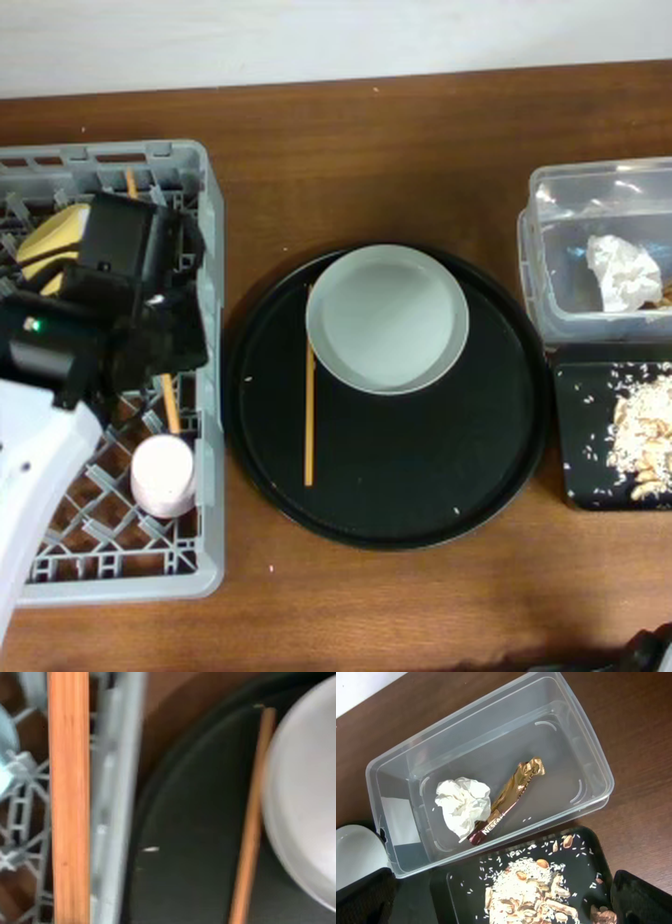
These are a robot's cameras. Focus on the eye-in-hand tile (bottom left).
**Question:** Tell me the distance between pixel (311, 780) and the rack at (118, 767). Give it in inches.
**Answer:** Estimated: 7.2 in.

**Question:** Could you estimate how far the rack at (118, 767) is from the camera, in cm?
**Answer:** The rack at (118, 767) sits about 20.9 cm away.

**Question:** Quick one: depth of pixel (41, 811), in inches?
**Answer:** That's 11.0 in.

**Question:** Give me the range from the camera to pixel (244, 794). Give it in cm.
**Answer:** About 32.6 cm from the camera.

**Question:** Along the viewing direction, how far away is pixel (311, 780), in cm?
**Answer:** The camera is 33.9 cm from pixel (311, 780).

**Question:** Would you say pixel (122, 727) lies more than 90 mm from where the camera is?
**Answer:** yes

